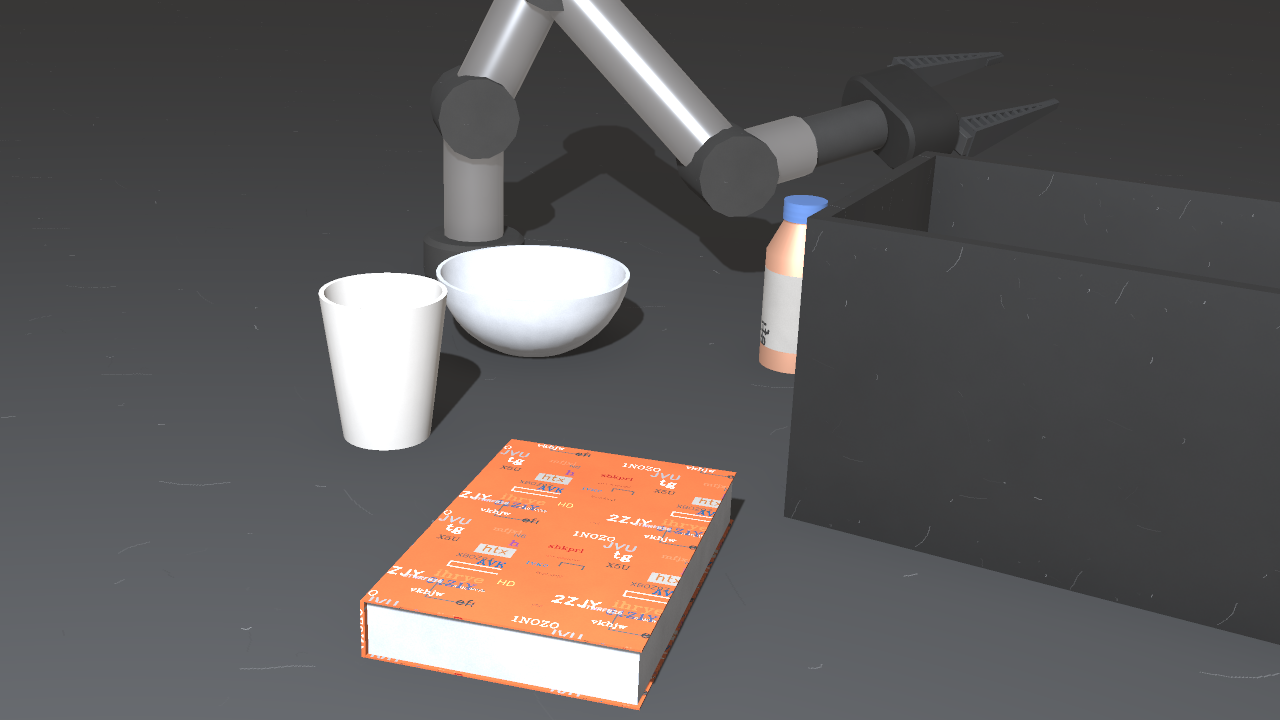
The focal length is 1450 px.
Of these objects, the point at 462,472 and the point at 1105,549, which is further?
the point at 462,472

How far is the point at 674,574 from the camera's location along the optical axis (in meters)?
0.673

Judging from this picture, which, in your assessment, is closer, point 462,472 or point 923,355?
point 923,355

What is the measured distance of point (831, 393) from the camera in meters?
0.764

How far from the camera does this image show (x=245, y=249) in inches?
49.06

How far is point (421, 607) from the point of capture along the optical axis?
0.637m

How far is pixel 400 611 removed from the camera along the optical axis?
64.0 cm

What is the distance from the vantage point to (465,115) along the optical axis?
112.0cm

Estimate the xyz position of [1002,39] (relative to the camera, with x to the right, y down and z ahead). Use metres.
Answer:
(0.679, -0.600, 2.714)

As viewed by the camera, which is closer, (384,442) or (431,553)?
(431,553)

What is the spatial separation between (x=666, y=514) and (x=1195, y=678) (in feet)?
0.849

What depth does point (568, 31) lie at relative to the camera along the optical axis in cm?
112.0

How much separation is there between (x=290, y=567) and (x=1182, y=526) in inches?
17.23

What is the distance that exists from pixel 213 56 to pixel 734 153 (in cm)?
136.1

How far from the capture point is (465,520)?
717mm

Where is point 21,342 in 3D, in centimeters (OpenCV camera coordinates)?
(-43.2, -1.2, 101.3)

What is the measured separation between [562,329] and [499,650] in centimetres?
38.4
